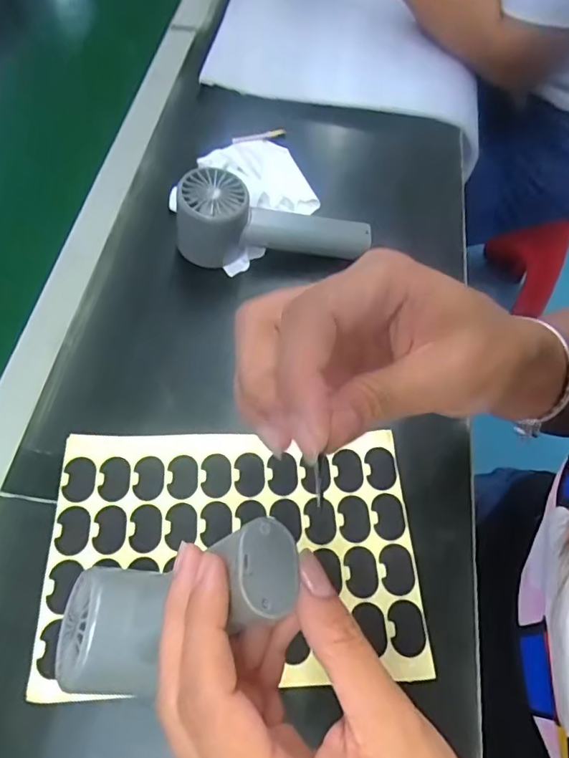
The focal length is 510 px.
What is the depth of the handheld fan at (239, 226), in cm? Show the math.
Opposite edges: (176, 227), (370, 227)
Real size ≈ 15.6 cm
Size in pixels = 370 - 176 = 194 px
Depth = focal length · real size / size in pixels = 510 · 15.6 / 194 = 41.0 cm
